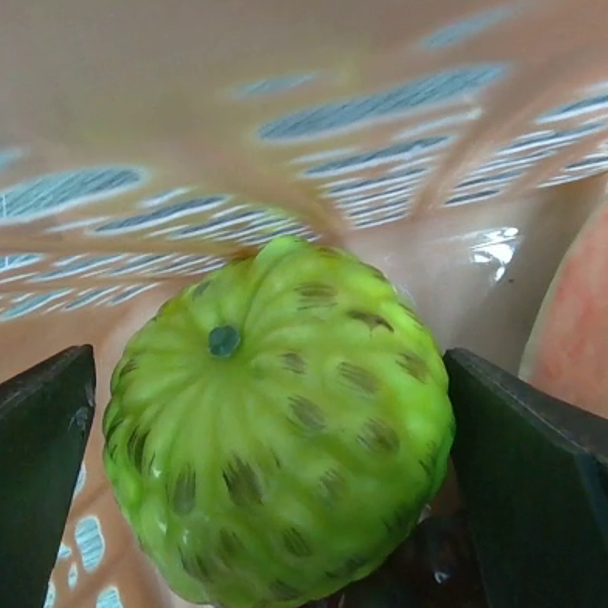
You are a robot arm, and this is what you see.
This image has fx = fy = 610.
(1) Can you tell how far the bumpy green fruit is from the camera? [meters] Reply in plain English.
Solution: The bumpy green fruit is at a depth of 0.111 m.
